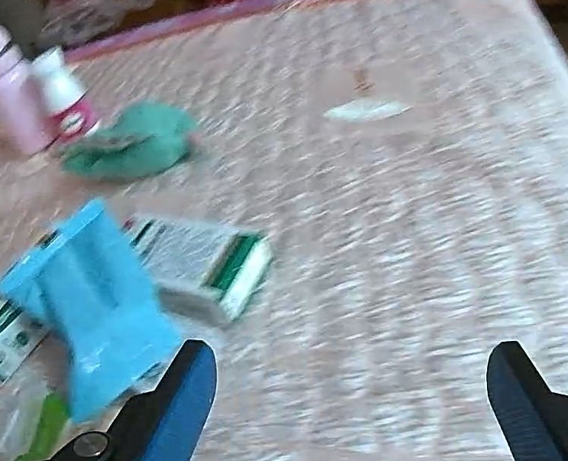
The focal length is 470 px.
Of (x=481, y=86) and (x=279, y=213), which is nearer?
(x=279, y=213)

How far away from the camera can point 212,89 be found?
1.613ft

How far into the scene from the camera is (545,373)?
181 mm

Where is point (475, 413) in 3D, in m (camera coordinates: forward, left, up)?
(0.180, -0.080, -0.080)

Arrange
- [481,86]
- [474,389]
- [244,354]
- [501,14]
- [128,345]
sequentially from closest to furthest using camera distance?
1. [474,389]
2. [128,345]
3. [244,354]
4. [481,86]
5. [501,14]

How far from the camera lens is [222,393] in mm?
225

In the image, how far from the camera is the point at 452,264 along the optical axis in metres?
0.24

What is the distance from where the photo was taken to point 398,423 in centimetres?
18.9

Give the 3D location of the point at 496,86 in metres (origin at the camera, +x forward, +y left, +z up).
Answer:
(0.356, -0.176, 0.123)

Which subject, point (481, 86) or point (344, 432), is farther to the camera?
point (481, 86)

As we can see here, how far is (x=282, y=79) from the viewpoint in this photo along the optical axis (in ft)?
1.51

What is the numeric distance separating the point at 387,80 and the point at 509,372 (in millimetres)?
354

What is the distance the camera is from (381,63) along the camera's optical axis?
0.43 m

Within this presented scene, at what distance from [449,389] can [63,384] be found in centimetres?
21.9

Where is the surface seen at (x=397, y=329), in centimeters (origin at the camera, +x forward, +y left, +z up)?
(22.4, -5.5, -4.9)

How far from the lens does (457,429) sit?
0.18m

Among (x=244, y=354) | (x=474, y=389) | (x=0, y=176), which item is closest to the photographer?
(x=474, y=389)

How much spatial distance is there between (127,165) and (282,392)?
9.52 inches

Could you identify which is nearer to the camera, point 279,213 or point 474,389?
point 474,389

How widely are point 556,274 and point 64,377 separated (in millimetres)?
289

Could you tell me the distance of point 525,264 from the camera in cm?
22.6

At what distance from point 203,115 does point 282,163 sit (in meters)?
0.14

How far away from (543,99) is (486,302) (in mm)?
206
